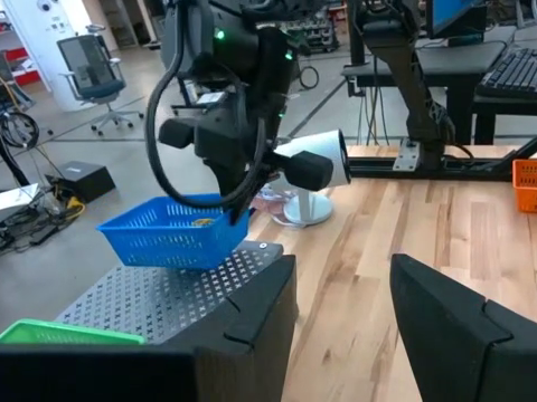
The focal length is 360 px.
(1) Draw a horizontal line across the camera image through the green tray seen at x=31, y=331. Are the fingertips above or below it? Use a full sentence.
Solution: In the camera image, the fingertips are above the green tray seen at x=31, y=331.
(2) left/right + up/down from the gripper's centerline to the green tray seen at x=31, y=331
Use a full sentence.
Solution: In the plane normal to the approach direction, the tool must move to align with the green tray seen at x=31, y=331 by 27.2 cm to the left and 17.0 cm down.
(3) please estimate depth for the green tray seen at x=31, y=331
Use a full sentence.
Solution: Seen from the camera, the green tray seen at x=31, y=331 lies at a depth of 33.4 cm.
